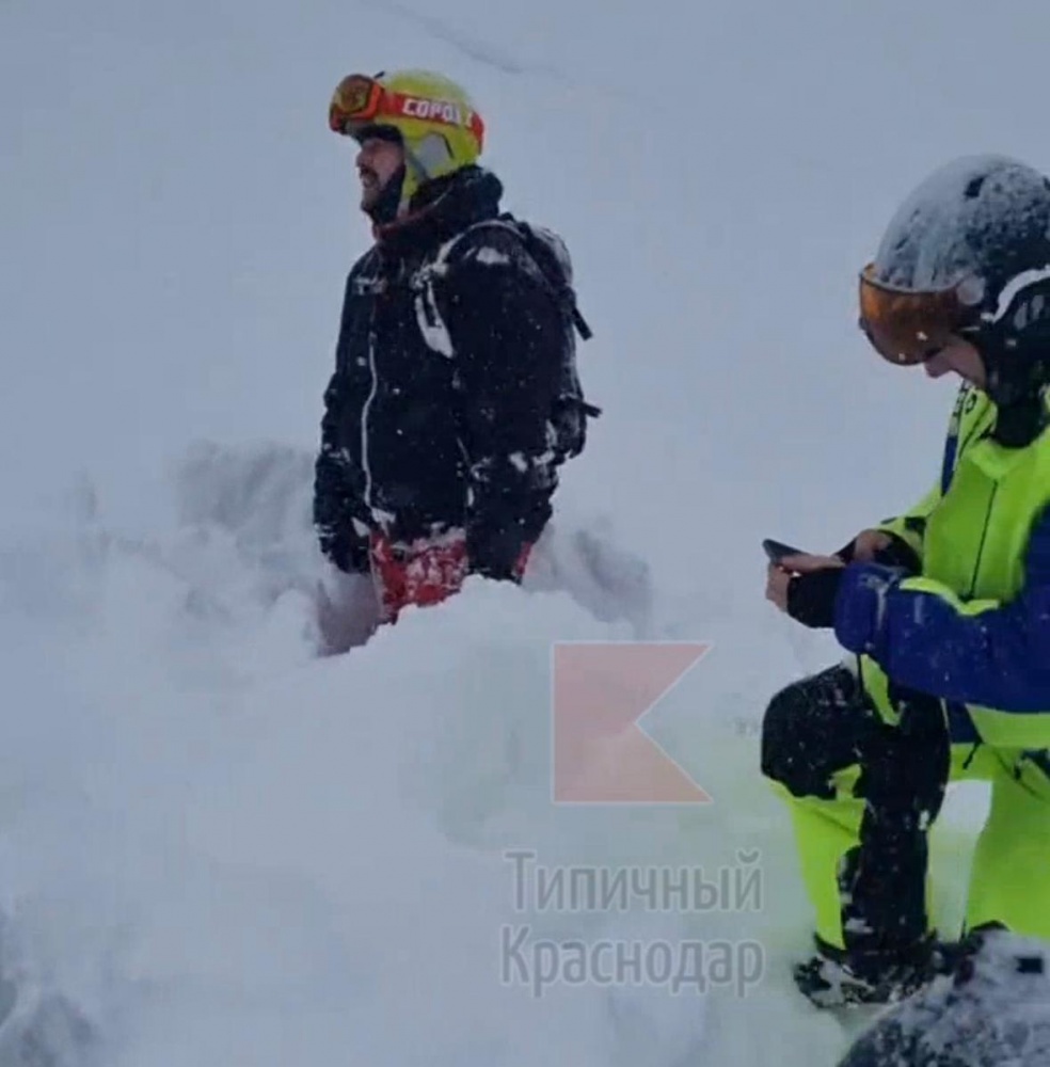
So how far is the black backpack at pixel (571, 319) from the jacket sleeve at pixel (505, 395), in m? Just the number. 0.19
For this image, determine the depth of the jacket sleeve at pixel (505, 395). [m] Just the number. 4.06
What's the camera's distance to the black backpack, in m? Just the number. 4.12
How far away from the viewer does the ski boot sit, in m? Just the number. 3.95
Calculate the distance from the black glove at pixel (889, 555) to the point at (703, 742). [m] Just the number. 0.49
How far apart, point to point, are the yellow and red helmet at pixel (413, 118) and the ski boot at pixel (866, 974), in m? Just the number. 1.74
